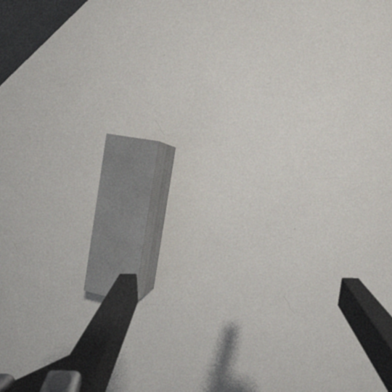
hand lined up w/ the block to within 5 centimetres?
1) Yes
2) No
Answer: 2
